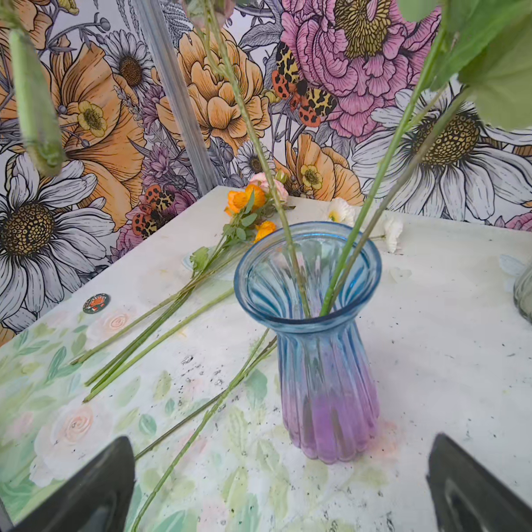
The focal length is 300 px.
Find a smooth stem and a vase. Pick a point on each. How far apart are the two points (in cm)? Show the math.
Smooth stem: pixel (116, 373), depth ≈ 45.8 cm
Vase: pixel (329, 394), depth ≈ 24.4 cm
Difference across the image ≈ 29.6 cm
Depth difference = 45.8 - 24.4 = 21.4 cm
Distance = sqrt(difference across the image^2 + depth difference^2) = sqrt(29.6^2 + 21.4^2) = 36.5 cm
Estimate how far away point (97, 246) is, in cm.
71.5
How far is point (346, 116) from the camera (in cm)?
58.6
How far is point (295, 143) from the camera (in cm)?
69.0
